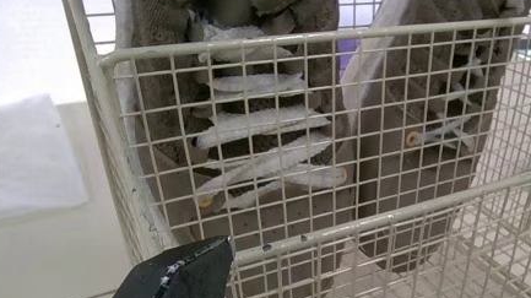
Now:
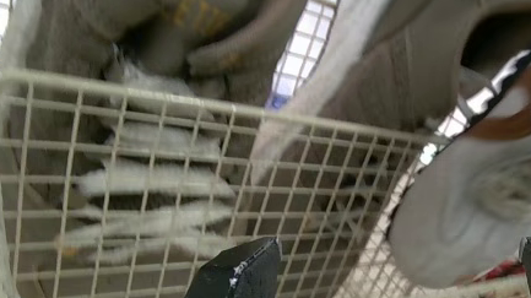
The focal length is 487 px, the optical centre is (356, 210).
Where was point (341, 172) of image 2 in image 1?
[428, 78]
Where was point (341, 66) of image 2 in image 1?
out of view
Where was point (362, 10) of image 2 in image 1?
out of view
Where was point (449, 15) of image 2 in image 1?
out of view
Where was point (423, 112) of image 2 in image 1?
out of view
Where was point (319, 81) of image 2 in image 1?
out of view
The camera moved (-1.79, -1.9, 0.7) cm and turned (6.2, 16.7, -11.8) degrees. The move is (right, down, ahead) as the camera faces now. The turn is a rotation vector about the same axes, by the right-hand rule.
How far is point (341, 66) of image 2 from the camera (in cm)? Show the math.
Same point in image 1: out of view, so can't triangulate
Depth ~ 24.8 cm
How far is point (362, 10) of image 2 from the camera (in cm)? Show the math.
Same point in image 1: out of view, so can't triangulate
Depth ~ 24.6 cm
